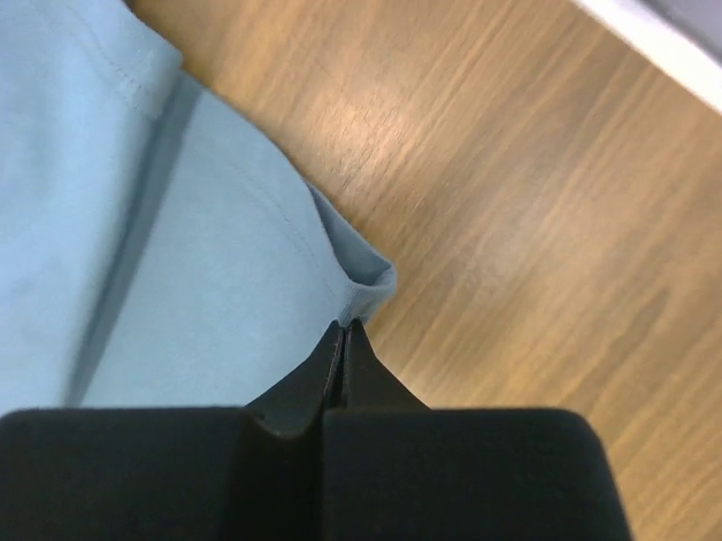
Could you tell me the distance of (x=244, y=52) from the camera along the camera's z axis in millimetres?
170

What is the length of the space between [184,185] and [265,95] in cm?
4.8

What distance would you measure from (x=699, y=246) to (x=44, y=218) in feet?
0.87

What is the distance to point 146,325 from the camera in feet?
0.66

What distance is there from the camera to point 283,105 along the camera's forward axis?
17.3 centimetres

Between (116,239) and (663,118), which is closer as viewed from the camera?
(663,118)

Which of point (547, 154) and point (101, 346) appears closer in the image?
point (547, 154)

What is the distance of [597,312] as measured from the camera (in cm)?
18.0

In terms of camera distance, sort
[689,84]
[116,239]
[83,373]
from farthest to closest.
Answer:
[83,373] → [116,239] → [689,84]

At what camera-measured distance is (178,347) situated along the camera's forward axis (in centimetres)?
20.1

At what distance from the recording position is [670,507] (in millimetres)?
194

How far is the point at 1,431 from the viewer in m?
0.03

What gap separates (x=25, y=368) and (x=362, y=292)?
6.58 inches

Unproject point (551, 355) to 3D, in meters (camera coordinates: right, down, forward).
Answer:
(0.078, 0.035, 0.185)

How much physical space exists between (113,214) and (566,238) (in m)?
0.18

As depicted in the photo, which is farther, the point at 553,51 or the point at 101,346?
the point at 101,346

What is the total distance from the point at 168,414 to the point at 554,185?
0.555 feet

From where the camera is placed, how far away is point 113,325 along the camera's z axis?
0.20 metres

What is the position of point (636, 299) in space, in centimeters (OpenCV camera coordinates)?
(11.0, 1.1, 17.8)

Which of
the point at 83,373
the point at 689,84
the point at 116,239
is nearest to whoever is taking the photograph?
the point at 689,84

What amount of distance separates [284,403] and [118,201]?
0.454 feet

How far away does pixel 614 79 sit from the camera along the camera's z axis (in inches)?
6.41

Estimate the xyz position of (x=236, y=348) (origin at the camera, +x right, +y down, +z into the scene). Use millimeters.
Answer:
(-55, 34, 199)
